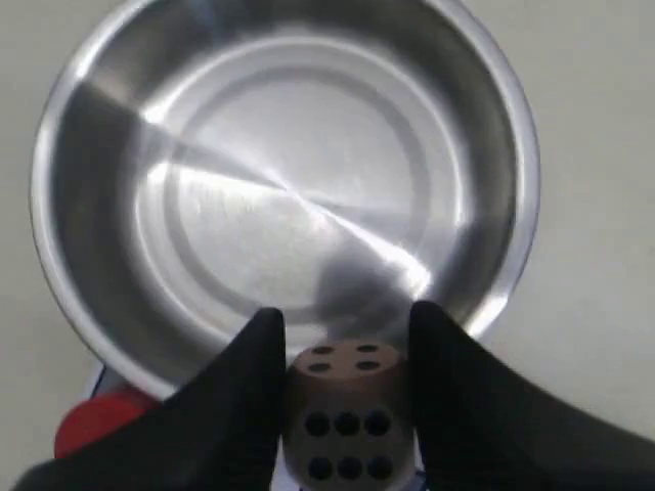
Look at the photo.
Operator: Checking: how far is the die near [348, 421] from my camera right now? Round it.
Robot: 10 cm.
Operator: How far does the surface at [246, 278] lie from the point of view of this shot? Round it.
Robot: 22 cm.
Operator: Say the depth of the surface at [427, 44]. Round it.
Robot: 19 cm.
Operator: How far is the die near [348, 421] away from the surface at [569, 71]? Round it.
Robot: 19 cm.
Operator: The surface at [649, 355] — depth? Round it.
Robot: 21 cm.
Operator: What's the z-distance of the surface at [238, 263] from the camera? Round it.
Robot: 22 cm.
